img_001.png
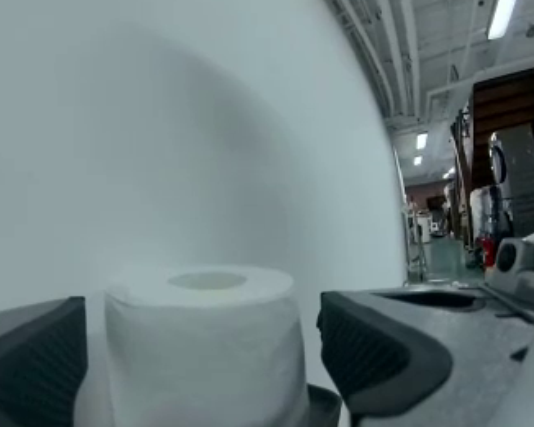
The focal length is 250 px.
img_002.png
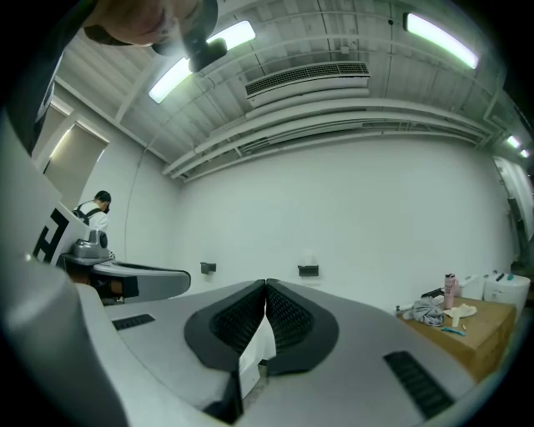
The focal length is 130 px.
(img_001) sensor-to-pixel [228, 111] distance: 22.9 cm
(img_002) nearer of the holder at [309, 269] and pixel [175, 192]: the holder at [309, 269]
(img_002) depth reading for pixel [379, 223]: 90.7 cm
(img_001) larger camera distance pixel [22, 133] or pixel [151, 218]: pixel [151, 218]
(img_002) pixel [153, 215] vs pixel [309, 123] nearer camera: pixel [309, 123]
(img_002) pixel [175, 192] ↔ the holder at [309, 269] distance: 261.7 cm
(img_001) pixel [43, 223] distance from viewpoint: 8.8 cm
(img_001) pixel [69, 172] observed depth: 10.1 cm
